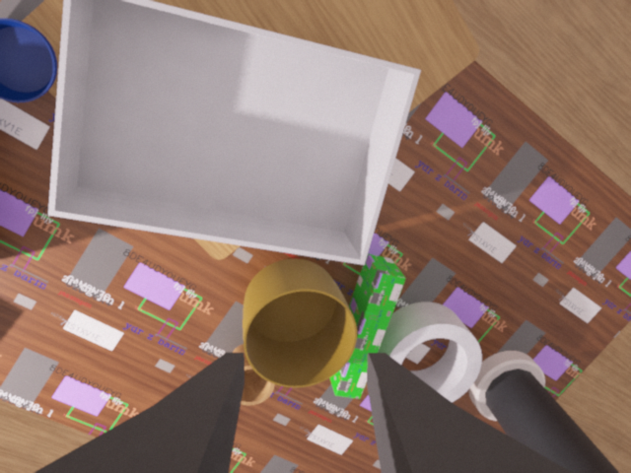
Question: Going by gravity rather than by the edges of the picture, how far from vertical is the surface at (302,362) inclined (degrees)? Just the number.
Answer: 2

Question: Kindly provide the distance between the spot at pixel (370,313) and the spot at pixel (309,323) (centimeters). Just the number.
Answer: 8.0

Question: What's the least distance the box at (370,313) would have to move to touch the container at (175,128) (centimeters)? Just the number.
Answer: 3.2

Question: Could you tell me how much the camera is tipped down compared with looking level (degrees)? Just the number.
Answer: 67

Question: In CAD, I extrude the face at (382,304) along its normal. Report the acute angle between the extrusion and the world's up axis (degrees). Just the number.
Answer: 0

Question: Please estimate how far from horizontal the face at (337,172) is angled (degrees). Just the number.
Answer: 0

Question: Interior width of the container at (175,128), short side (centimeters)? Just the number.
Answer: 16.4

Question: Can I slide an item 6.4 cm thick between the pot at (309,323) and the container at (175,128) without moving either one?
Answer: No

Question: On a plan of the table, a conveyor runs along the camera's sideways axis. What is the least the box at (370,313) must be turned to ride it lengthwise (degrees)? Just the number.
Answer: 73

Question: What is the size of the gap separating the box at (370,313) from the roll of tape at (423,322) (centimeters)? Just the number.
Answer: 1.4

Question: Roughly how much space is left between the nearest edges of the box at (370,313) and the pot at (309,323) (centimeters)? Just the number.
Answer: 1.0

